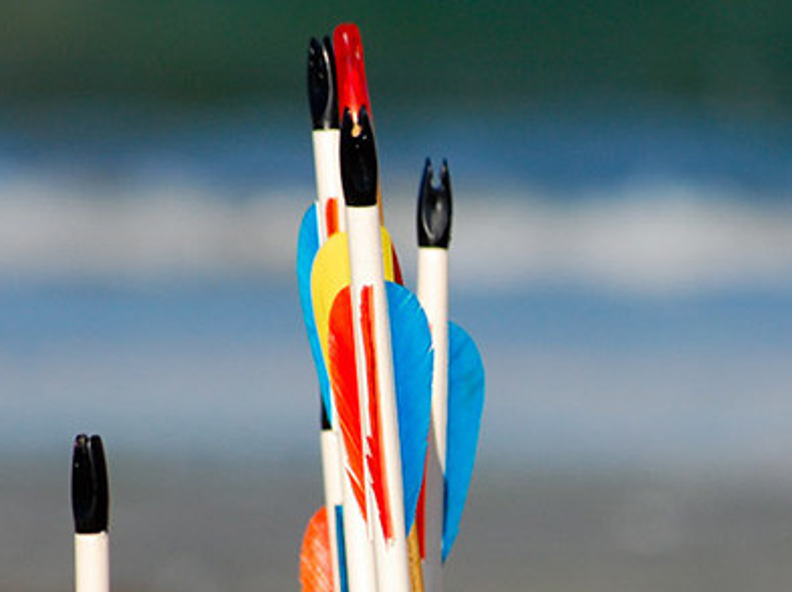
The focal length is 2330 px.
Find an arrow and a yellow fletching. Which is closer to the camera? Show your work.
Arrow: at (446, 365), depth: about 71.3 cm
Yellow fletching: at (337, 278), depth: about 63.6 cm
Compare the depths: 63.6 < 71.3
Closer to the camera: yellow fletching
